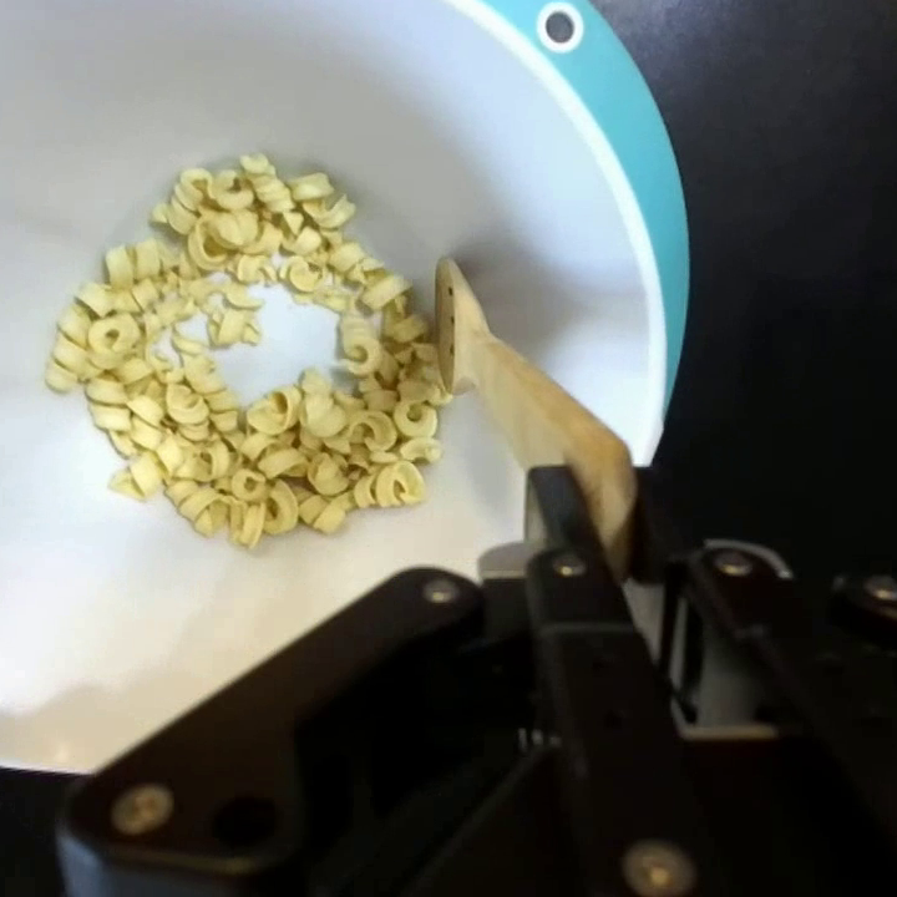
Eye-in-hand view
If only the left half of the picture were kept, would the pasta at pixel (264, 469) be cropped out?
no
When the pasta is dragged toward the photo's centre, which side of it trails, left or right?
left
